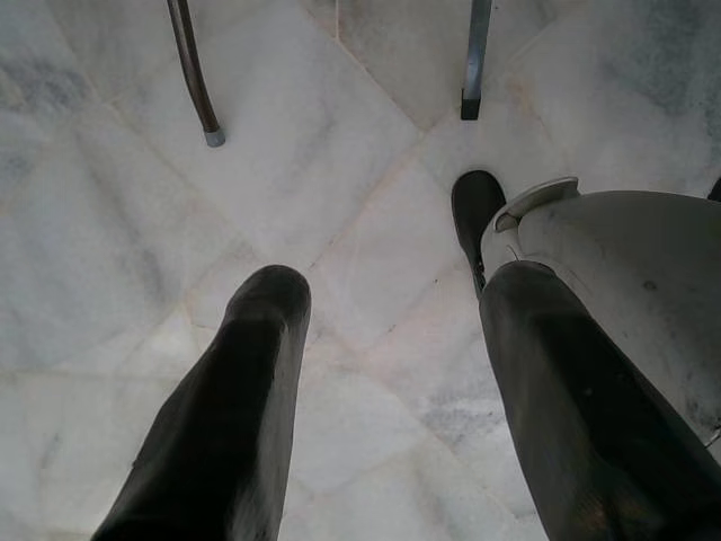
Is the separation between the spot at pixel (190, 71) and the camera under 10 inches? Reply YES or NO.
NO.
Compare the depth of the spot at pixel (384, 284) and the spot at pixel (183, 38). Which is farther?
The spot at pixel (384, 284).
Can you estimate how far the spot at pixel (7, 36) is from the spot at pixel (412, 436)? Round it.
32 inches.
Report the depth value at the pale tiled floor at (337, 134). Round it.
24 inches.
Measure how much further back the spot at pixel (412, 436) is relative to the spot at pixel (590, 138). Round it.
5 inches.
How far back from the lens is the spot at pixel (498, 135)? Round it.
23 inches.
the depth at the spot at pixel (7, 36)? Round it.
25 inches.
